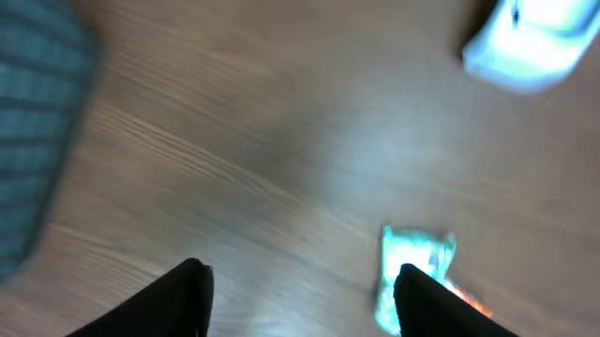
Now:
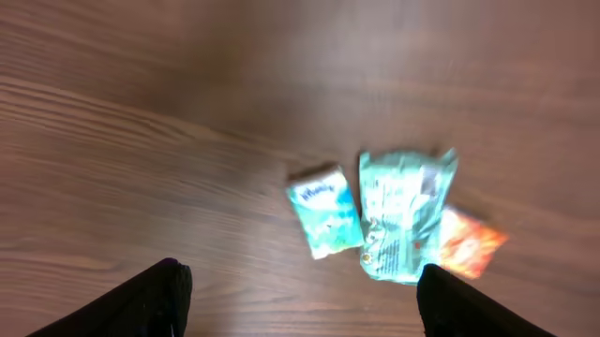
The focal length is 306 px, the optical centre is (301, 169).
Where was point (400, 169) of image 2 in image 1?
[414, 243]
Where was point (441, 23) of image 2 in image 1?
[449, 146]
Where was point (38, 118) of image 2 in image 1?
[169, 159]
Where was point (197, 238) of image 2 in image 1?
[248, 269]
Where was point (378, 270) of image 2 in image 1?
[389, 322]
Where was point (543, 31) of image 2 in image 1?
[520, 163]
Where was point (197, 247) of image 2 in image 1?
[245, 277]
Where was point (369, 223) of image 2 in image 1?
[385, 280]
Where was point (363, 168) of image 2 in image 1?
[386, 238]
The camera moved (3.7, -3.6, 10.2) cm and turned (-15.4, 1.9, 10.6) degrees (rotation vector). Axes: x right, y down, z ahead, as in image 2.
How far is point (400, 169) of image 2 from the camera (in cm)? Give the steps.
In image 1: (414, 243)
Lens distortion: small
Without the rotation = (414, 243) rotated by (15.4, -1.9, -10.6) degrees = (404, 139)
Disparity in y = 139 − 169 = -30 px
Pixels from centre = 139 − 169 = -30 px
Depth = (focal length × move down − pixels from centre × move ahead) ÷ disparity = (306 × (-3.6) − (-30) × 10.2) ÷ (-30) = (-1101.6 − (-306)) ÷ (-30) = -795.6 ÷ (-30) = 26.5 cm
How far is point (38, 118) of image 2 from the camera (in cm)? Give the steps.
In image 1: (169, 159)
Lens distortion: small
Without the rotation = (169, 159) rotated by (15.4, -1.9, -10.6) degrees = (144, 101)
Disparity in x = 144 − 38 = 106 px
Pixels from centre = 144 − 301 = -157 px
Depth = (focal length × move right − pixels from centre × move ahead) ÷ disparity = (306 × 3.7 − (-157) × 10.2) ÷ 106 = (1132.2 − (-1601.4)) ÷ 106 = 2733.6 ÷ 106 = 25.8 cm
